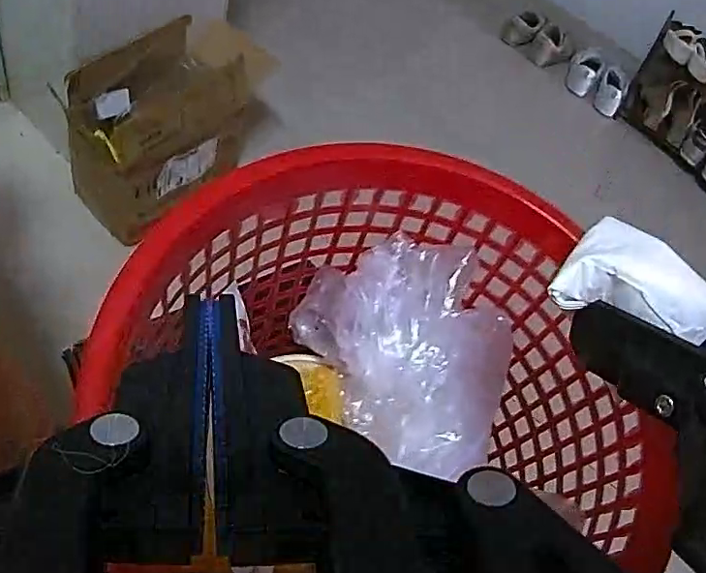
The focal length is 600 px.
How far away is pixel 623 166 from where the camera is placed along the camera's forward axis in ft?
4.624

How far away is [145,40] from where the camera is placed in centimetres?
82.3

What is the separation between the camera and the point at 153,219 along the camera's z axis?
918 mm

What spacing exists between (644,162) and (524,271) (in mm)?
1430

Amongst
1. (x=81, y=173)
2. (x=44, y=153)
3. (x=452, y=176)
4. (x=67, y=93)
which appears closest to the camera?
(x=452, y=176)

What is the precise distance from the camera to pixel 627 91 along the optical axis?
1.508 meters

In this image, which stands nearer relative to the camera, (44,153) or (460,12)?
(44,153)

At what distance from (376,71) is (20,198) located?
84.7cm

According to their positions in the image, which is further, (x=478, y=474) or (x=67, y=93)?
(x=67, y=93)

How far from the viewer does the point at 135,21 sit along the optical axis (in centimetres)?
79.4

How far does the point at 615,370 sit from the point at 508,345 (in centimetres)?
9.2

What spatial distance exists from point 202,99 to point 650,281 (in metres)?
0.799

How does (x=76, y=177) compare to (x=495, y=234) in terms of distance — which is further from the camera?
(x=76, y=177)

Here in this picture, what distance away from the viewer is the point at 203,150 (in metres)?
0.901

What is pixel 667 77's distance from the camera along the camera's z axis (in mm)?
1396

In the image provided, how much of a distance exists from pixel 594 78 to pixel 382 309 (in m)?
1.522

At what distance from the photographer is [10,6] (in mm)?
769

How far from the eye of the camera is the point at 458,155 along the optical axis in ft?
4.120

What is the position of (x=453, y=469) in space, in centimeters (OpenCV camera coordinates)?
(3.9, 6.8, 21.2)

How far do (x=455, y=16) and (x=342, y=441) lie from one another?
170.6 centimetres

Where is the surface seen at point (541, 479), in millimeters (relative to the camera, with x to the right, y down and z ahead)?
(85, 86, 244)

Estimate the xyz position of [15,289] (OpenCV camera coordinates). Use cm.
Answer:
(-52.1, 2.1, 82.6)

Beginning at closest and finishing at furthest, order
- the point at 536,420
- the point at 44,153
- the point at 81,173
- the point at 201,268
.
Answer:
1. the point at 201,268
2. the point at 536,420
3. the point at 81,173
4. the point at 44,153
